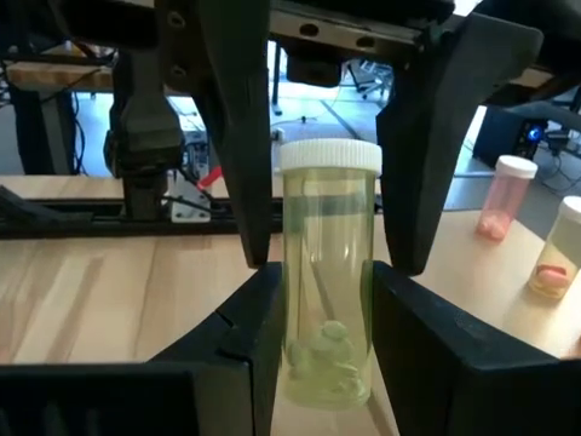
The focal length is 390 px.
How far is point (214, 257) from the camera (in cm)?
48.5
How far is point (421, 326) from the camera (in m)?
0.071
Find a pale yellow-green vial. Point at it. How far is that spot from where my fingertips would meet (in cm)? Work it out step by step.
Where the fingertips would meet: pixel (334, 280), depth ≈ 10.9 cm
Pale yellow-green vial: pixel (329, 167), depth ≈ 9.5 cm
Ahead = object depth − fingertip depth = 9.5 − 10.9 = -1.4 cm
Right of the fingertips ≈ -0.2 cm
Down from the fingertips ≈ -3.0 cm
Distance = √(ahead² + right² + down²) = √((-1.4)² + (-0.2)² + (-3.0)²) = 3.3 cm
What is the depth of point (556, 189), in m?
2.874
